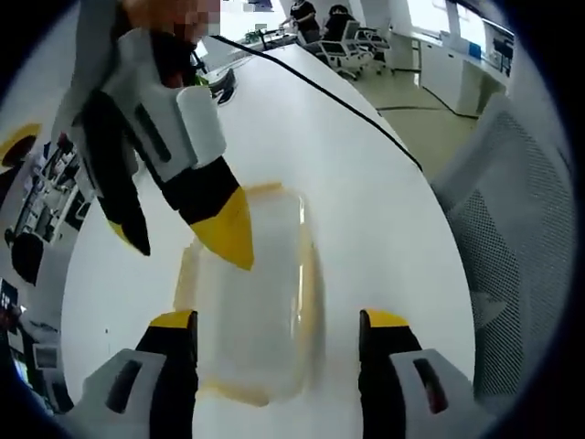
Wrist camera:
Compare the depth of the white table at (365, 175) and pixel (312, 153). Which is farther?
Answer: That would be pixel (312, 153).
How far away does pixel (406, 103) sit from the point where this was shot, in centimeters?
Answer: Roughly 160.5 cm.
How far does the camera sit from pixel (234, 212), in centimeters?
Answer: It's roughly 8.3 cm from the lens.
depth of pixel (273, 144)
Report lengths in centimeters.
Answer: That's 34.2 cm.
ok so pixel (378, 240) and pixel (422, 307), which one is further away from the camera in this shot
Answer: The farther one is pixel (378, 240).
I want to know how far the white table at (365, 175) is from pixel (273, 144). Report lengths in centimeters.
Answer: My estimate is 18.1 cm.
